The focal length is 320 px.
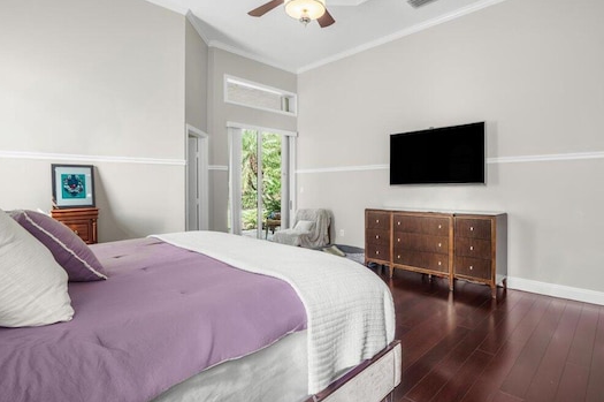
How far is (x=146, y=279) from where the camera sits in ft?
4.86

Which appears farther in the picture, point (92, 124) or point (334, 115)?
point (334, 115)

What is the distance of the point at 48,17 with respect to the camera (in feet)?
11.3

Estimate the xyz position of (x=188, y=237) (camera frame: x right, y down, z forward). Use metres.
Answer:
(-0.83, 0.27, 2.45)

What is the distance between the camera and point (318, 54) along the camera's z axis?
18.3 feet

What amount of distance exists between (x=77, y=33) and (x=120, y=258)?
3082 millimetres

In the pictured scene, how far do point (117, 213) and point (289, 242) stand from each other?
2448 mm

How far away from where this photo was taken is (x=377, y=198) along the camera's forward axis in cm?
500

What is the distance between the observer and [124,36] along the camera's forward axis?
389 cm

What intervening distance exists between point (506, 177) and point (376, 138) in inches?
76.9

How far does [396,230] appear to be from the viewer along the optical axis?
4.19 metres

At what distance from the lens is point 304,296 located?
1.32 metres

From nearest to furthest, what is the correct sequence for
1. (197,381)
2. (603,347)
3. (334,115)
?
(197,381)
(603,347)
(334,115)

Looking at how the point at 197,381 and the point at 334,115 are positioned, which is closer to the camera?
the point at 197,381

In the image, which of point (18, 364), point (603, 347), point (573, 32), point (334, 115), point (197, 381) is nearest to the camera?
point (18, 364)

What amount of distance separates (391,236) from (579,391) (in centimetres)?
253

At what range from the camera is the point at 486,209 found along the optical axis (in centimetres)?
381

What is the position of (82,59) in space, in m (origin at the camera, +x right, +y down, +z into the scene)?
(-2.41, -1.57, 3.64)

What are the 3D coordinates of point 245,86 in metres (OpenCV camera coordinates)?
(-0.99, -2.04, 5.75)

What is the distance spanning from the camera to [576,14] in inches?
123

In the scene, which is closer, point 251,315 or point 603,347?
point 251,315

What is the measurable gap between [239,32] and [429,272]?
4317mm

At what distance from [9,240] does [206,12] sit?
4259mm
